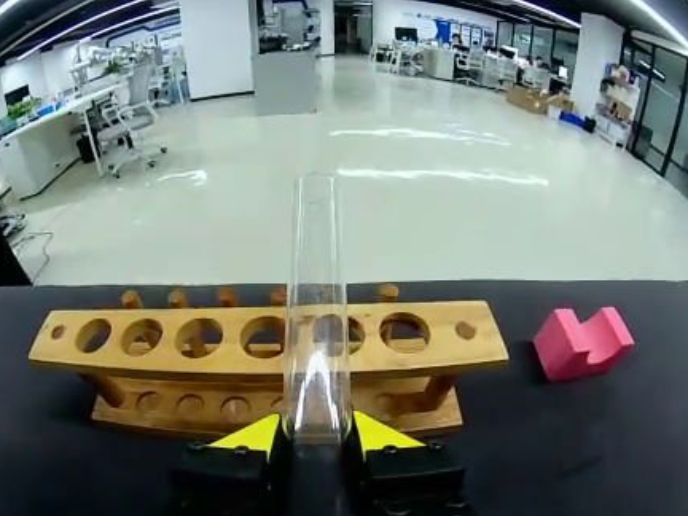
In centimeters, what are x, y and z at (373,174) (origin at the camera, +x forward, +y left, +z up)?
(231.8, -20.8, 59.0)

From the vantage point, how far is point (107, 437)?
156 mm

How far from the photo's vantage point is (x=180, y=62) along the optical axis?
400.2 centimetres

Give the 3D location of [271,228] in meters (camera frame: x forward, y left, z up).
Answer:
(1.768, 0.384, 0.161)

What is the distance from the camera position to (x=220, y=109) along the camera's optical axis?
3.83m

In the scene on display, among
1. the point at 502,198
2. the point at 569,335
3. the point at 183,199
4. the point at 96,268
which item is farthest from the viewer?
the point at 502,198

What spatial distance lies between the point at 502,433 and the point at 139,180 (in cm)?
279.7

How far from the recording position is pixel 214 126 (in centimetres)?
321.3

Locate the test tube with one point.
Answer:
(314,265)

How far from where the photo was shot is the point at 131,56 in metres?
3.22

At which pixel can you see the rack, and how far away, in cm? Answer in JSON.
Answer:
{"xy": [379, 362], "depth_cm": 12.8}

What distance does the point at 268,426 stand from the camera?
9.3 centimetres

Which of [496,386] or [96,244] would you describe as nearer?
[496,386]

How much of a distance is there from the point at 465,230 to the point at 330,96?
298.8 cm

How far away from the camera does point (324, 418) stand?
0.10m

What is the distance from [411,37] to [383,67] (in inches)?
36.45

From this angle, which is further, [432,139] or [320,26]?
[320,26]

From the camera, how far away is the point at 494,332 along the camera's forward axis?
14.0cm

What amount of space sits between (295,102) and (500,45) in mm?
4959
